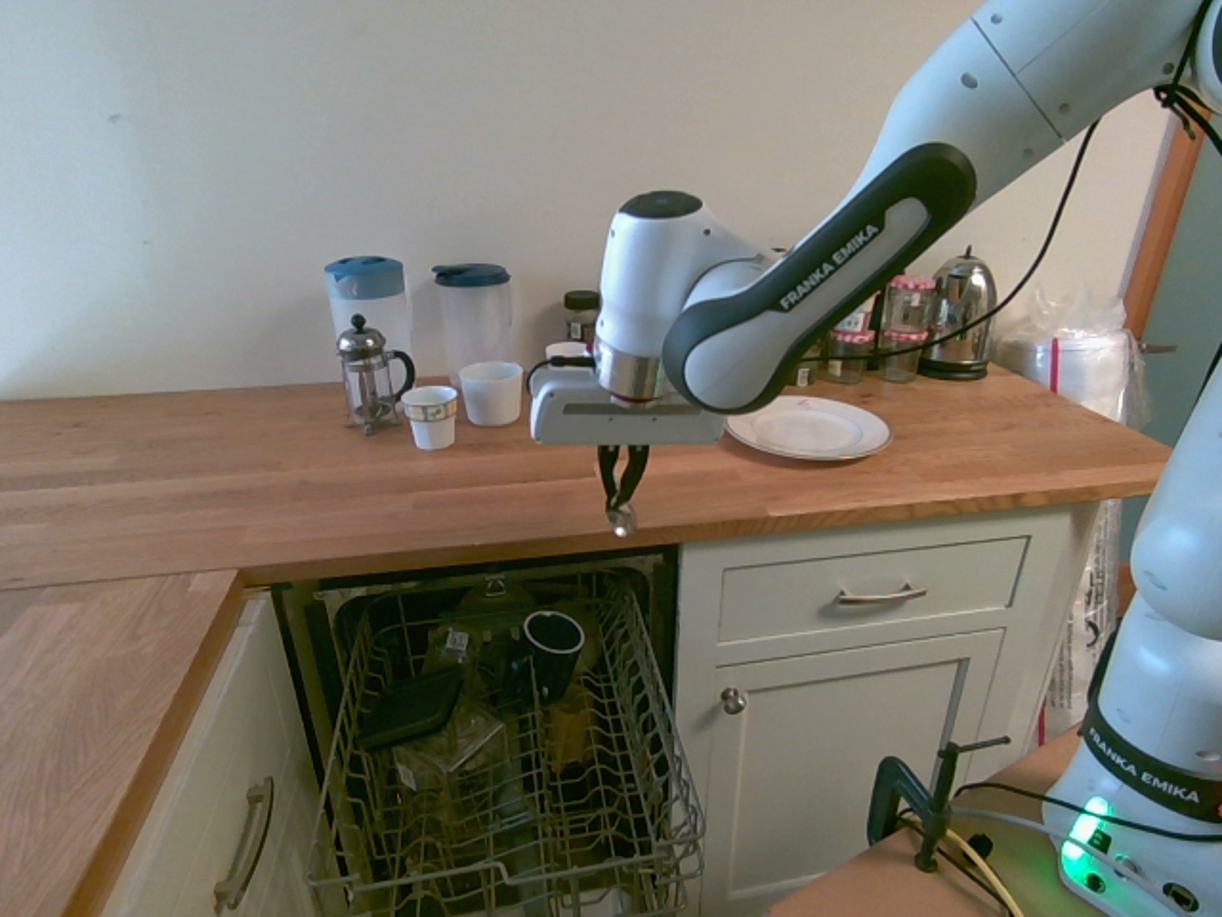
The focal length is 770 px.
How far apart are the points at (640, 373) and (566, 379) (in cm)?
8.0
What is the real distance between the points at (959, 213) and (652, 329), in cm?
26.4
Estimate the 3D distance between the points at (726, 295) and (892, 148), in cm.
15.3
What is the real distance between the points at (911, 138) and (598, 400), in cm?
36.0
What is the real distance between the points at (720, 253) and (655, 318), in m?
0.078
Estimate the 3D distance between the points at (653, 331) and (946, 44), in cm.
30.2
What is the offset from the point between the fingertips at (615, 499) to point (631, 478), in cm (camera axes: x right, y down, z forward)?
1.7, -2.5, -3.3
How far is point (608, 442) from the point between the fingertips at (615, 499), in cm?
10.1
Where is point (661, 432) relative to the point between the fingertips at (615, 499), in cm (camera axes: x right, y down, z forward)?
4.7, -7.3, -7.9
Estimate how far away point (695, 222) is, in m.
0.637
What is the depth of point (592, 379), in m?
0.752
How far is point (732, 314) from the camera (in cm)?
57.4
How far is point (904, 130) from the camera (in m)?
0.520
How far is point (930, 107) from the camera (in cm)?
51.3
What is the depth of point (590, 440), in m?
0.789
